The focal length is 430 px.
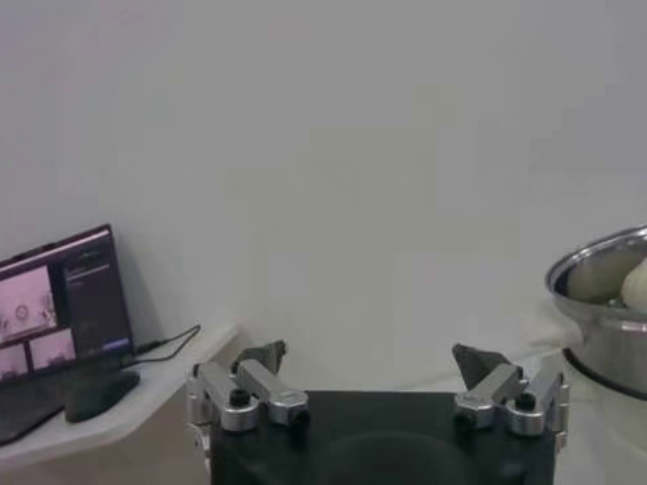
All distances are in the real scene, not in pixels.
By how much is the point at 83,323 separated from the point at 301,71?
2.020 ft

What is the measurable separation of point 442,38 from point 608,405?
592 mm

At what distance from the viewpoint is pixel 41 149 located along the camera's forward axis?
0.889 meters

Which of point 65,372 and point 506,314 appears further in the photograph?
point 65,372

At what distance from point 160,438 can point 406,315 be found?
56.9 cm

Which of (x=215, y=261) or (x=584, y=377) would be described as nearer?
(x=584, y=377)

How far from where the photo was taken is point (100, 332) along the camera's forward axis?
0.834 meters

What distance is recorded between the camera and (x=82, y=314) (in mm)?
845

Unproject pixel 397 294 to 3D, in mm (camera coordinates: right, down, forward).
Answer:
(133, 93, 769)

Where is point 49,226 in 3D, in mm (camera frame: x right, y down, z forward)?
(-550, -33, 906)

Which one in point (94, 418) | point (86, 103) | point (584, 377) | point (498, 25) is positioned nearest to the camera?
point (584, 377)

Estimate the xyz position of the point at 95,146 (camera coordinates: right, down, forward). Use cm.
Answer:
(-43.8, -18.4, 86.4)

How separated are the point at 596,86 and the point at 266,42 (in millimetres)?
554

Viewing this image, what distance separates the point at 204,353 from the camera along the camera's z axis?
0.713 m

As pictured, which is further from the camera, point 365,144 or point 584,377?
point 365,144

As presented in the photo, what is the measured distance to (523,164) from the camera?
2.285ft

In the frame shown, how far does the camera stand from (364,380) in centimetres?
79.8

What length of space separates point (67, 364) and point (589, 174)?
99.1cm

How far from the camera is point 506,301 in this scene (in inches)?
28.63

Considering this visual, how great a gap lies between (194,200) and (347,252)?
305mm

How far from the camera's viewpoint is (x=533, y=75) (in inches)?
26.62

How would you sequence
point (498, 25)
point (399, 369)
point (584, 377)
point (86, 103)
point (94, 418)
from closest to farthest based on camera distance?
point (584, 377) < point (94, 418) < point (498, 25) < point (399, 369) < point (86, 103)

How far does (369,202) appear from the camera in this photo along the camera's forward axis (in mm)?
763
